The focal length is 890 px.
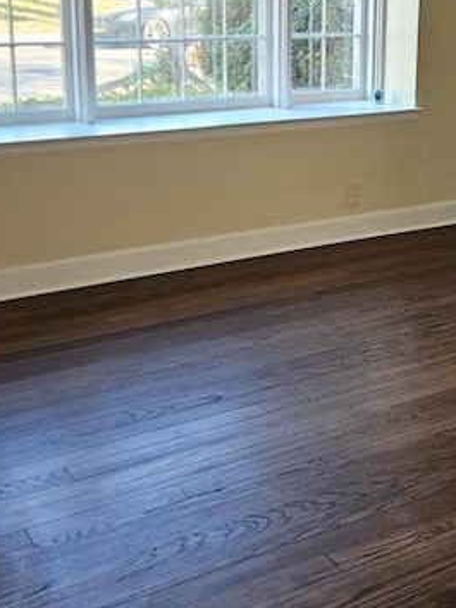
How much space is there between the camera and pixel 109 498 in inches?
107

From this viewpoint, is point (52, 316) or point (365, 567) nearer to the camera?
point (365, 567)

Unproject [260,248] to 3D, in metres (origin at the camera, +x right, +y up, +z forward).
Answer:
(0.17, 0.29, 4.63)

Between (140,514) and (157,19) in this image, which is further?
(157,19)

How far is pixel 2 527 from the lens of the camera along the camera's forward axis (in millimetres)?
2617

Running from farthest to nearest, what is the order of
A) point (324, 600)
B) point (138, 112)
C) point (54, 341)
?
1. point (138, 112)
2. point (54, 341)
3. point (324, 600)

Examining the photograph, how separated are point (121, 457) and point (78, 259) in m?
1.53

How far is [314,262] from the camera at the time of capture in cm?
452

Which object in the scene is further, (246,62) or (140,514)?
(246,62)

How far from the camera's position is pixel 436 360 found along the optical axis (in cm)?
345

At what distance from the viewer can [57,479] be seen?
2.82 metres

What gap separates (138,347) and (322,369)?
0.74 metres

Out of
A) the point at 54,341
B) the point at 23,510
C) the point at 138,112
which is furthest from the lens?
the point at 138,112

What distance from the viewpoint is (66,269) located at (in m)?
4.22

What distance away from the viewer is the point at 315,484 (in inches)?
107

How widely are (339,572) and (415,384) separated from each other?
3.46ft

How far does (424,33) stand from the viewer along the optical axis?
4617mm

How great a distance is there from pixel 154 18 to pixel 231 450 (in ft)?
7.57

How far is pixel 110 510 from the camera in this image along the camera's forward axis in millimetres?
2661

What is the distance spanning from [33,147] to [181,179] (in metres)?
0.74

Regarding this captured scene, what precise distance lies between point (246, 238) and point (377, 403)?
1.64m

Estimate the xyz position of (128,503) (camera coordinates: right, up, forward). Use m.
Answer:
(-0.27, -0.54, 2.69)

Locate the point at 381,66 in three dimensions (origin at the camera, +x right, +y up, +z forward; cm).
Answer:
(86, 134, 487)
